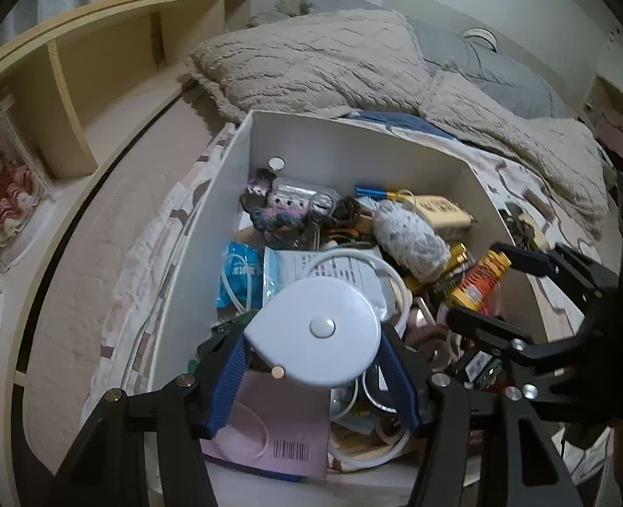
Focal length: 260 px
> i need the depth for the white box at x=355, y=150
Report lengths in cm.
Roughly 27.2 centimeters from the viewpoint.
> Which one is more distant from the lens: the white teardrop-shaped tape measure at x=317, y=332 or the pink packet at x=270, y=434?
The more distant is the pink packet.
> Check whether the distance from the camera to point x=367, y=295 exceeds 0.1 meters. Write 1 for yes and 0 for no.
1
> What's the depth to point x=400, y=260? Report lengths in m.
Roughly 0.206 meters.
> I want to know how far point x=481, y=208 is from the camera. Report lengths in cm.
About 23.8 centimeters.
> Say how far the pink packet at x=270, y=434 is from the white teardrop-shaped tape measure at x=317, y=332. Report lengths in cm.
approx 8.0 centimeters
